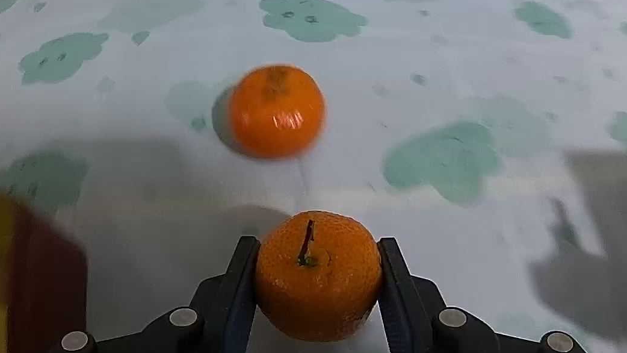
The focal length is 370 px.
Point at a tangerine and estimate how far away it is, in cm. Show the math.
Location: (319, 265)
Edges: (255, 274), (381, 277)
Apparent size = √((381 − 255)² + (277 − 274)²) = 126 px
True size ≈ 3.4 cm
Depth = focal length × true size / apparent size = 370 × 3.4 / 126 = 10.0 cm
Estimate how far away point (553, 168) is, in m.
0.182
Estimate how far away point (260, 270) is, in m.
0.096
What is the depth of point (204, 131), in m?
0.172
